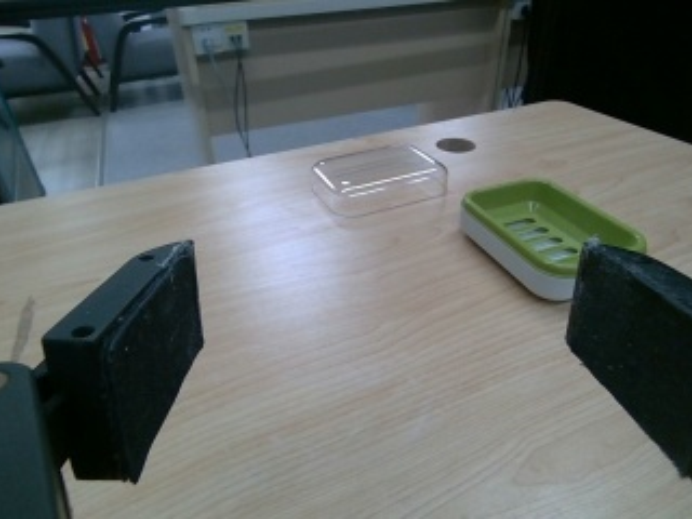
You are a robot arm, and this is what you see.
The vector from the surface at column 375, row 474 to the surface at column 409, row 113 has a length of 54.1 inches.
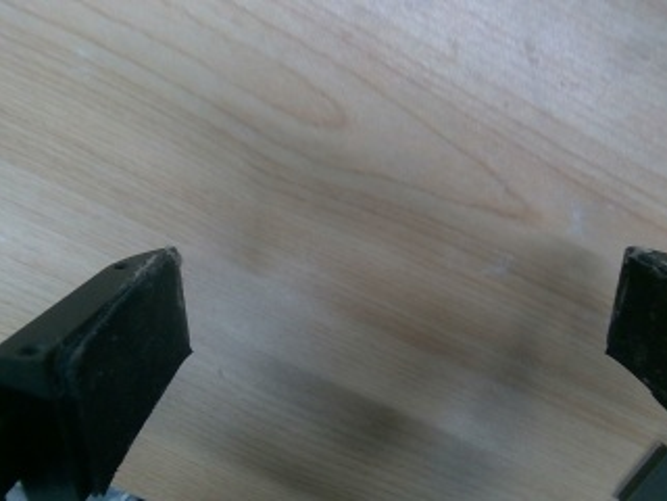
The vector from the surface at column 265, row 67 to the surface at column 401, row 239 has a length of 2.0 inches.
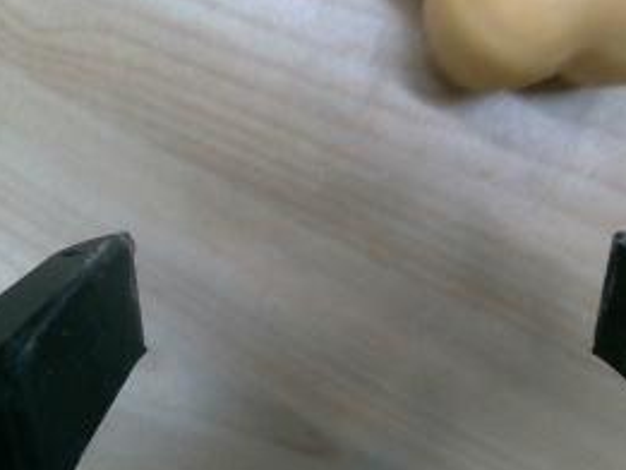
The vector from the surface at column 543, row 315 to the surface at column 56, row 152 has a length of 4.8 inches.
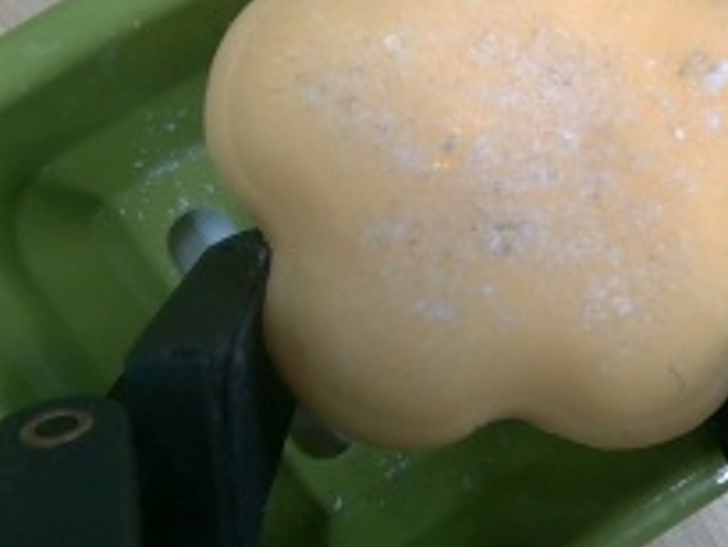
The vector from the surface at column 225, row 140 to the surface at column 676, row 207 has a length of 1.6 inches.
